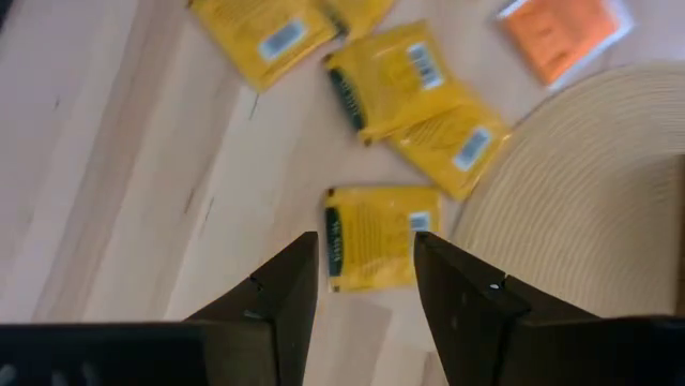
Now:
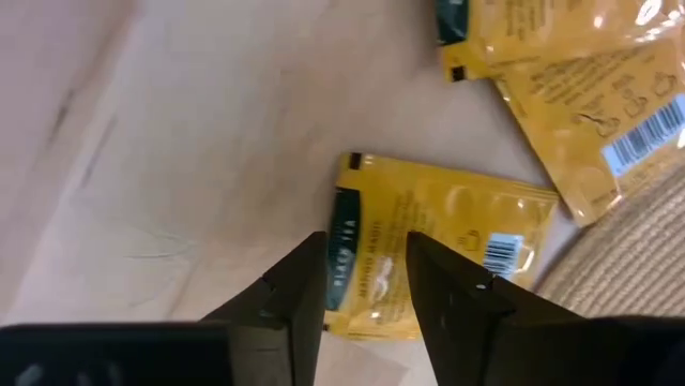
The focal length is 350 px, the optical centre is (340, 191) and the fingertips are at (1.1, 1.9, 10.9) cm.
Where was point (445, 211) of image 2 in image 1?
[383, 208]
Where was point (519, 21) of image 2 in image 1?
[389, 113]
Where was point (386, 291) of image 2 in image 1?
[365, 257]
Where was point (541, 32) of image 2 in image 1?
[400, 115]
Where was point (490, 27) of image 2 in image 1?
[376, 118]
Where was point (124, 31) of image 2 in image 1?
[216, 158]
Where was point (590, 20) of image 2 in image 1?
[422, 104]
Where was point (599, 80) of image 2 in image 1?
[437, 128]
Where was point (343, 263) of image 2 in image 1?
[338, 247]
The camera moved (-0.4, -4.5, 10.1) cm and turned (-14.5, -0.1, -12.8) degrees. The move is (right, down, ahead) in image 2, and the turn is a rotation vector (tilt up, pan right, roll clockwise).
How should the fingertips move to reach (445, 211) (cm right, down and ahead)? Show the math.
Same point in image 1: (383, 208)
Lens distortion: small
Without the rotation = (383, 208) rotated by (14.5, 0.1, 12.8) degrees = (389, 129)
Disparity in y = 129 - 211 = -82 px
Pixels from centre = 129 - 191 = -62 px
Depth = (focal length * move down - pixels from centre * move ahead) / disparity = (350 * (-4.5) - (-62) * 10.1) / (-82) = (-1575 - (-626.2)) / (-82) = -948.8 / (-82) = 11.6 cm
Right of the camera = (x - centre x) * depth / focal length = (445 - 340) * 11.6 / 350 = 3.5 cm
Down from the camera = (y - centre y) * depth / focal length = (211 - 191) * 11.6 / 350 = 0.7 cm
From the fingertips = (right, down, depth) - fingertips = (3.5, 0.7, 11.6) - (1.1, 1.9, 10.9) = (2.4, -1.2, 0.7) cm
Would closing now pinch that exact spot? maybe
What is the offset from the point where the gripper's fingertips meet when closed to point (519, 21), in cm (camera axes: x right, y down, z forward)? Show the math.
Same point in image 1: (389, 113)
Lens distortion: small
Without the rotation = (389, 113) rotated by (14.5, 0.1, 12.8) degrees = (422, 28)
Disparity in x = 422 - 519 = -97 px
Pixels from centre = 422 - 340 = 82 px
Depth = (focal length * move right - pixels from centre * move ahead) / disparity = (350 * (-0.4) - 82 * 10.1) / (-97) = (-140 - 828.2) / (-97) = -968.2 / (-97) = 10.0 cm
Right of the camera = (x - centre x) * depth / focal length = (519 - 340) * 10.0 / 350 = 5.1 cm
Down from the camera = (y - centre y) * depth / focal length = (21 - 191) * 10.0 / 350 = -4.9 cm
From the fingertips = (right, down, depth) - fingertips = (5.1, -4.9, 10.0) - (1.1, 1.9, 10.9) = (4.0, -6.8, -0.9) cm
Would closing now pinch that exact spot? no
